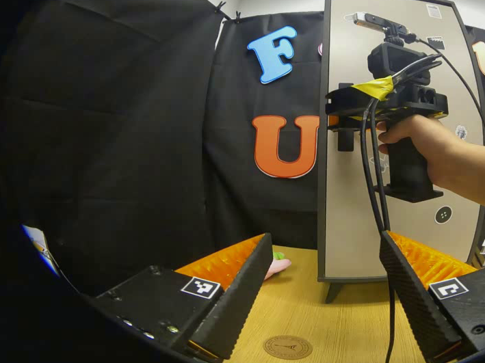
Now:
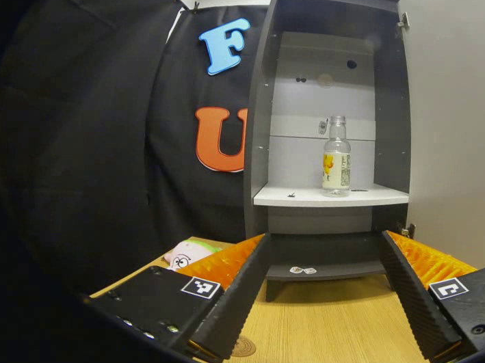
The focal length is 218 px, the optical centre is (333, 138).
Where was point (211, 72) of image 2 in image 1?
[263, 81]
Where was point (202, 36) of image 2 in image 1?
[250, 45]
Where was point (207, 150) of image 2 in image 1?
[266, 157]
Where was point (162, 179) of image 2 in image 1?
[219, 186]
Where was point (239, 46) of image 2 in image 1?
[289, 54]
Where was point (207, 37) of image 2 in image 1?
[255, 47]
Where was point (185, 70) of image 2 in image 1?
[237, 79]
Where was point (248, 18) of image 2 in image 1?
[294, 26]
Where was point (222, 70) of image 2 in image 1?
[275, 78]
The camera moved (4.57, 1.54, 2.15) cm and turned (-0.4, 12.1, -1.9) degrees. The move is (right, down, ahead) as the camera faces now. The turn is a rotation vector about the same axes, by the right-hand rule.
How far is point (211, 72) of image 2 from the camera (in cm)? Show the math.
Match in image 1: (263, 81)
Lens distortion: too large to triangulate
Depth ≈ 78.2 cm
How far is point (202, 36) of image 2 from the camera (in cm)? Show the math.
Match in image 1: (250, 45)
Lens distortion: too large to triangulate
Depth ≈ 77.6 cm
